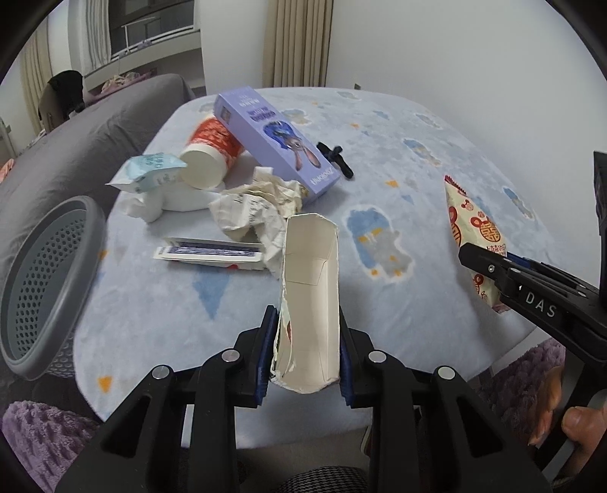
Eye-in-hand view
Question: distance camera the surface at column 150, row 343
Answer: 5.4 inches.

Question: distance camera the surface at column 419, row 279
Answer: 7.3 inches.

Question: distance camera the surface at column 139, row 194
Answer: 7.0 inches.

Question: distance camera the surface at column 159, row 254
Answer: 6.9 inches.

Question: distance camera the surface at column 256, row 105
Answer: 8.0 inches.

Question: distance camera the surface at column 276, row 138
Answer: 7.8 inches.

